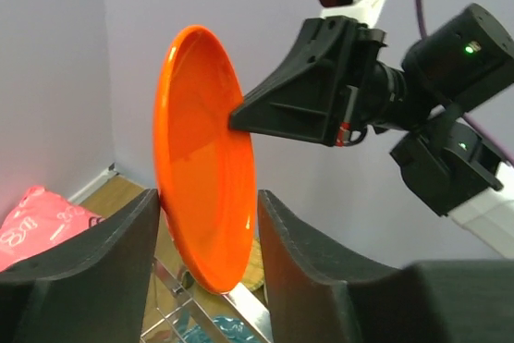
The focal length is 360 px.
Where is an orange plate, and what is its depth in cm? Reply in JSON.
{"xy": [204, 165], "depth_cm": 24.0}
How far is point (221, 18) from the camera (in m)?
0.665
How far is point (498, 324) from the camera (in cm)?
3.0
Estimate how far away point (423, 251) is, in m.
0.758
